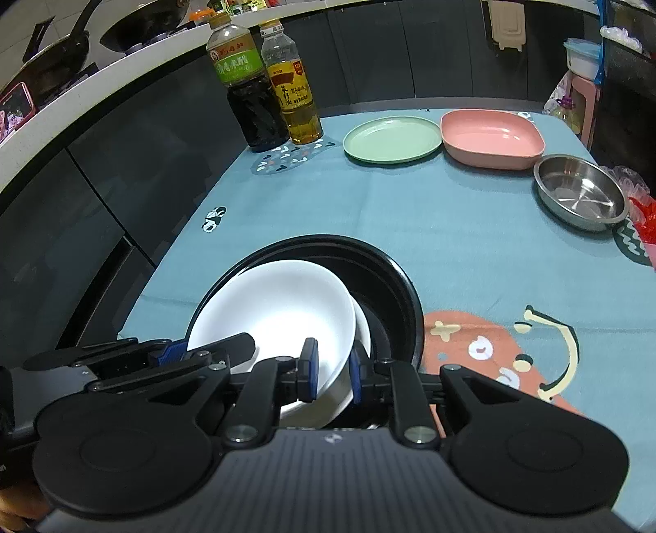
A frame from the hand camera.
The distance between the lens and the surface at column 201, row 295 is 11.9 in.
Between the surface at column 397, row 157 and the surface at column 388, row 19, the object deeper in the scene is the surface at column 388, row 19.
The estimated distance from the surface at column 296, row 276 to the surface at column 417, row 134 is 13.2 in.
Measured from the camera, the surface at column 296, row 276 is 6.9 in away.
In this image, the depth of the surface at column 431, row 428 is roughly 2.3 in.
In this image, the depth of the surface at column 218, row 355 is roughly 5.8 in.
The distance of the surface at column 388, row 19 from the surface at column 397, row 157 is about 55.6 in.
